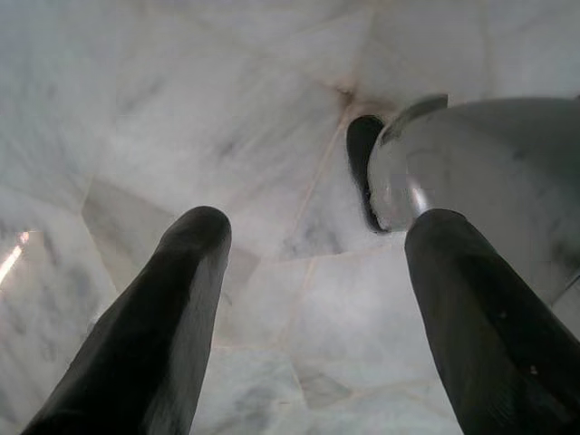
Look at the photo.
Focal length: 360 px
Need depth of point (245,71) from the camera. around 56.2 cm
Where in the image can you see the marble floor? (271,181)
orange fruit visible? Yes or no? no
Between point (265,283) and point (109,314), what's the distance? around 58.7 cm
